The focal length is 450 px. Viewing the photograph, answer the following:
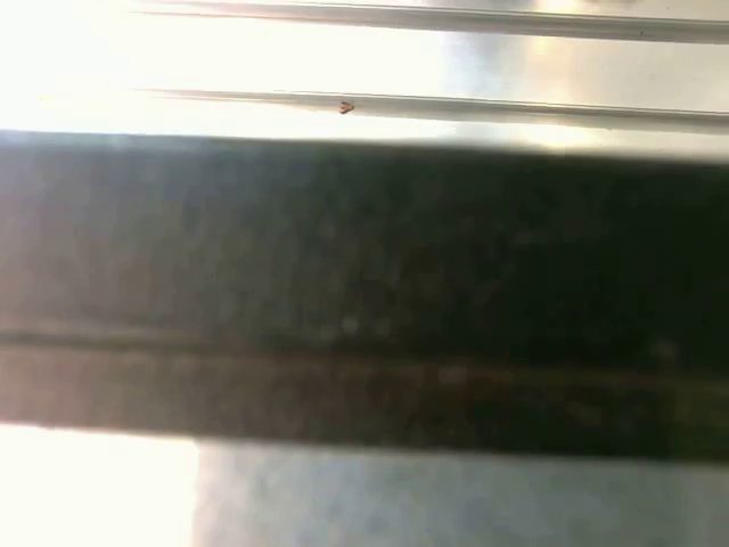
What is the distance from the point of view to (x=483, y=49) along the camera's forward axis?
189 millimetres

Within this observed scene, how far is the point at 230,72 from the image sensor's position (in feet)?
0.628

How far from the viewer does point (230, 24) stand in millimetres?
192

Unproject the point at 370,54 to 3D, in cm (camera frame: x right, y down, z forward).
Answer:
(0.4, -9.5, 19.0)

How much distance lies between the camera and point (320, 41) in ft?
0.626

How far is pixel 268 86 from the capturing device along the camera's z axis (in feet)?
0.627

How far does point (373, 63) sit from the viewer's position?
0.624 ft

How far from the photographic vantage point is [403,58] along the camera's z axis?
190mm

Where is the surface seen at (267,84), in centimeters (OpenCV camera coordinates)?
(-4.0, -8.2, 19.1)

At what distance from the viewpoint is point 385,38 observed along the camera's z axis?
7.49 inches

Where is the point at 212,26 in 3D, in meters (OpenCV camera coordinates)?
(-0.064, -0.108, 0.192)

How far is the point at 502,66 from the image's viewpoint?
18.9cm
